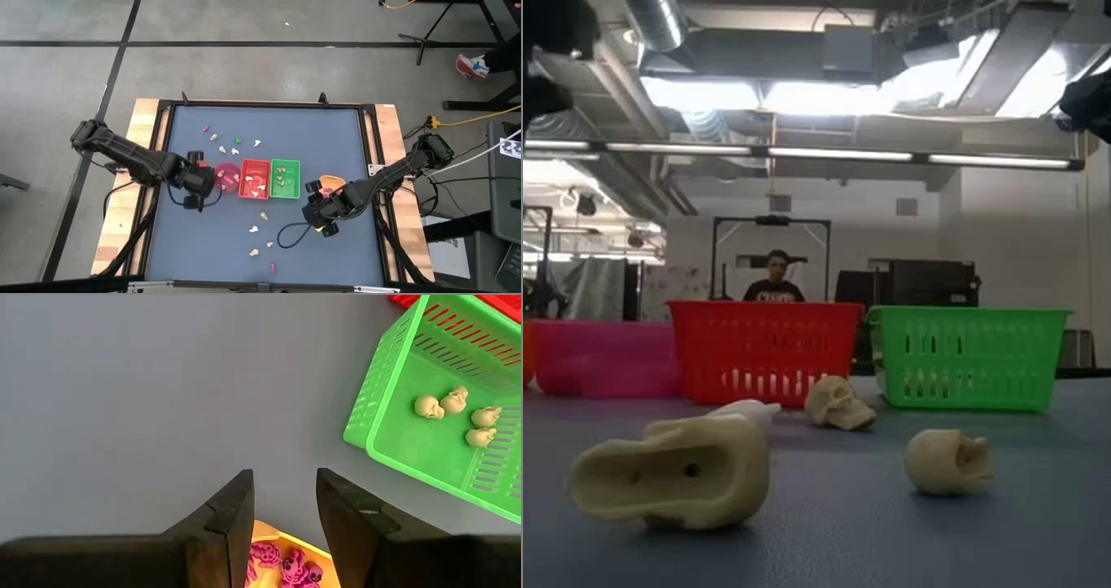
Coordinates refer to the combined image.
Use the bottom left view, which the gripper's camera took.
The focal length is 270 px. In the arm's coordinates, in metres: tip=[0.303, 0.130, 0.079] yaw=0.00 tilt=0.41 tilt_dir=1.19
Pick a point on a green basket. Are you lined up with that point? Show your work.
Green basket: pixel (440, 401)
Where the gripper would land: (254, 470)
Gap right in the picture ~ 0.153 m
Gap up in the picture ~ 0.053 m
Picture right, in the arm's axes = (cos(yaw), sin(yaw)) = (cos(0.00), sin(0.00)) = (1.000, 0.000)
Picture up, in the arm's axes = (-sin(yaw), cos(yaw)) = (0.000, 1.000)
Move = gap right * picture right + gap up * picture up = 0.153 * (1.000, 0.000) + 0.053 * (0.000, 1.000) = (0.153, 0.053) m
New position = tip + move = (0.303, 0.130) + (0.153, 0.053) = (0.456, 0.183) m
Distance to move = sqrt(0.153**2 + 0.053**2) = 0.162 m
Lined up (within 0.02 m)? 0.162 >= 0.02, so no
